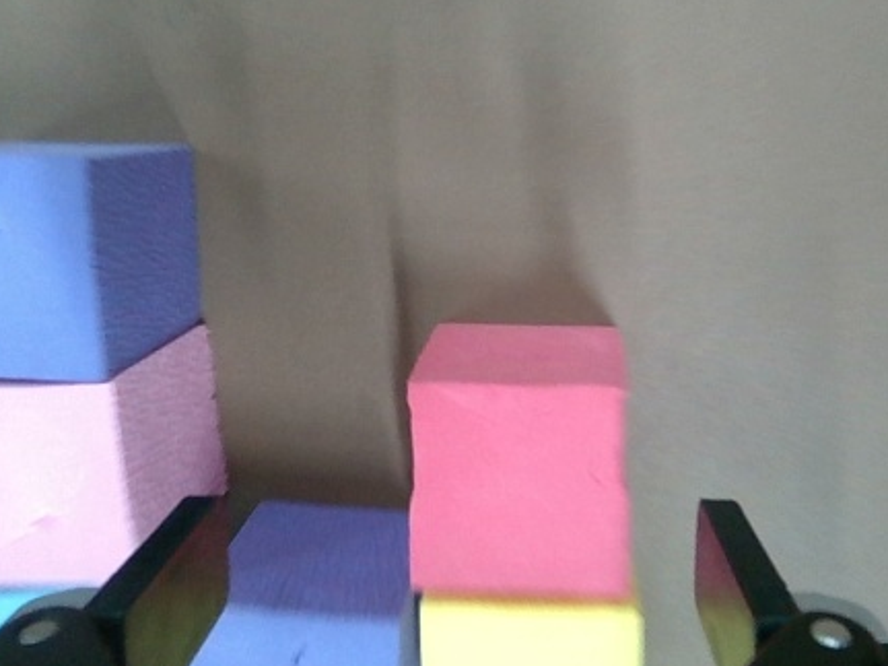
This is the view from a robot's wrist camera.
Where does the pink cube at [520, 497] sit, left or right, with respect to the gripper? Right, judging by the image.
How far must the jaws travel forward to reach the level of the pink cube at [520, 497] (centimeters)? Looks like 4.1 centimeters.
